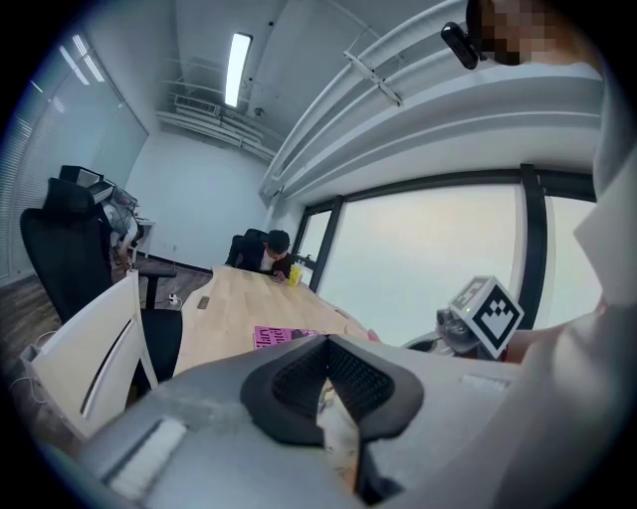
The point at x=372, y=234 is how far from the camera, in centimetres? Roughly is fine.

About 125 centimetres

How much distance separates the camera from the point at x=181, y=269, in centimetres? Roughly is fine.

About 226 centimetres

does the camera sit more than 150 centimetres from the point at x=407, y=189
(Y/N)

N

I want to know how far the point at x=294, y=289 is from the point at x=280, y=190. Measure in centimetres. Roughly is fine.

About 232 centimetres

